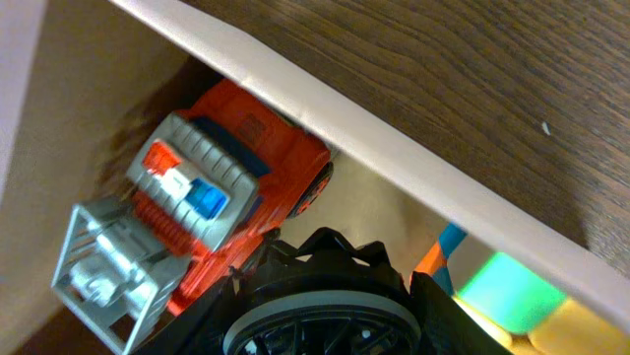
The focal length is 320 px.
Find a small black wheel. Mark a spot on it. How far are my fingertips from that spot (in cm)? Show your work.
Where the fingertips would meet: pixel (311, 293), depth ~ 9.5 cm
Small black wheel: pixel (311, 193), depth ~ 14.2 cm
Ahead = object depth - fingertip depth = 14.2 - 9.5 = 4.7 cm
Right of the fingertips ~ 0.0 cm
Down from the fingertips ~ -2.7 cm
Total distance = sqrt(ahead**2 + right**2 + down**2) = sqrt(4.7**2 + 0.0**2 + (-2.7)**2) = 5.4 cm
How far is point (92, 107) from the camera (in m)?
0.106
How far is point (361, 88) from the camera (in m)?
0.149
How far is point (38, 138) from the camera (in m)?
0.096
